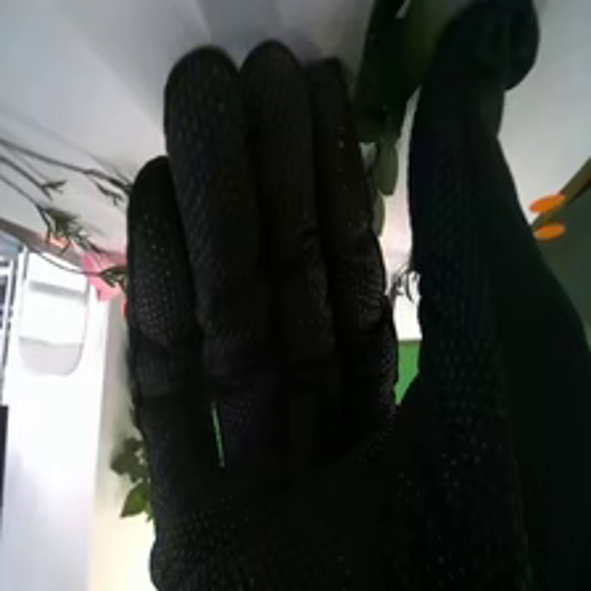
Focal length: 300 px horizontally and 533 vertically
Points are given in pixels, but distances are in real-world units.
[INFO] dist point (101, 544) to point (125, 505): 25 centimetres
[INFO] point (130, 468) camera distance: 261 centimetres
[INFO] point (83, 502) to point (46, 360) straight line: 77 centimetres
